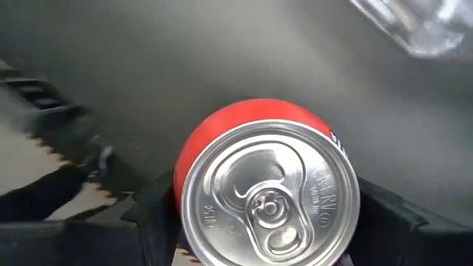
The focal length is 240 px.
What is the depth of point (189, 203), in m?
0.078
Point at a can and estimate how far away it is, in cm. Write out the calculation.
Pixel: (267, 191)
Endpoints: (174, 182), (356, 182)
Span in pixels = 356 - 174 = 182 px
Actual span ~ 6.2 cm
Depth = focal length * actual span / span in pixels = 240 * 6.2 / 182 = 8.2 cm
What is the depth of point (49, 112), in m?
0.222
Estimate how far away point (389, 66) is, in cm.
21.2
